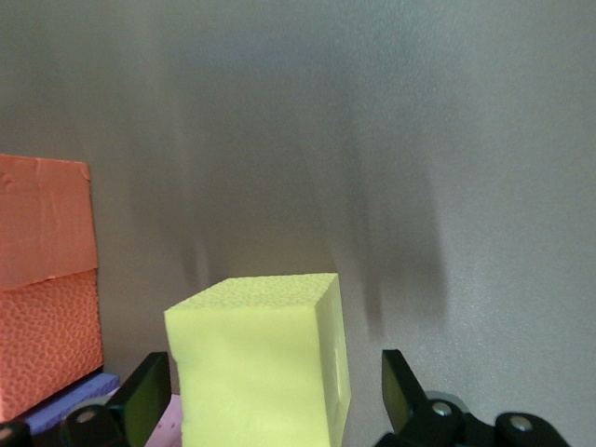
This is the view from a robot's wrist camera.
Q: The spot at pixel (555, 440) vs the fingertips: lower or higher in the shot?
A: lower
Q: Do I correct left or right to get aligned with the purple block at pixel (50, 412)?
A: left
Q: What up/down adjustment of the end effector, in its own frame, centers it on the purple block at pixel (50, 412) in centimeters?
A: down by 3 centimeters
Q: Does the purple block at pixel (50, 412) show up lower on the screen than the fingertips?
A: yes
